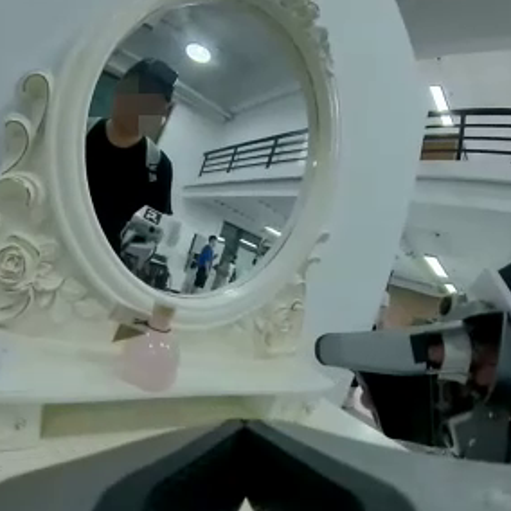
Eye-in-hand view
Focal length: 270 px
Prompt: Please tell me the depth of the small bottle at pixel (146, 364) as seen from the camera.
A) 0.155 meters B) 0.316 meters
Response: B)

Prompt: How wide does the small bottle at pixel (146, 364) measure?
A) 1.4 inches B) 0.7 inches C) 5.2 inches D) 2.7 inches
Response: D)

